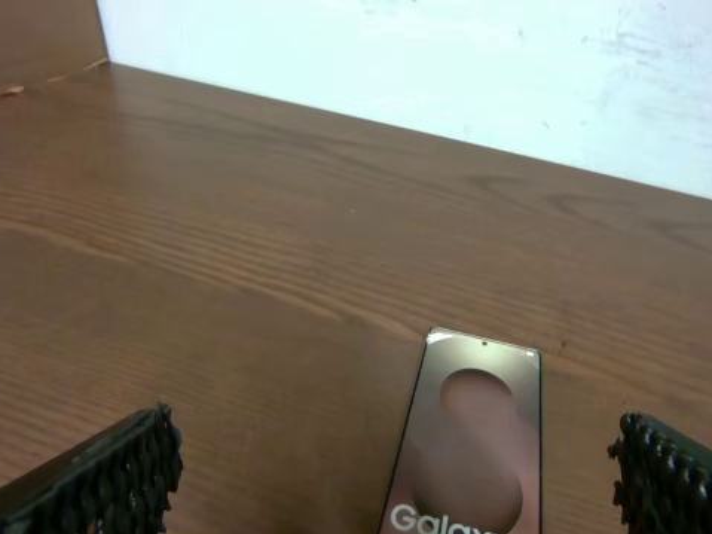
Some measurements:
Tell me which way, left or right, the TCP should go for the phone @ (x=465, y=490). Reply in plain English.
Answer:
To bring the tool in line with the phone @ (x=465, y=490), nudge it right.
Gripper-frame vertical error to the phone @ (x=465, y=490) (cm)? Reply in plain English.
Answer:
The gripper's vertical error to the phone @ (x=465, y=490), expressed in its own frame, is 13.9cm down.
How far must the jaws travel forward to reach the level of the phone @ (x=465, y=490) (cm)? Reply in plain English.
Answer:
The forward distance from the fingertips along the approach axis to the phone @ (x=465, y=490) is 10.1cm.
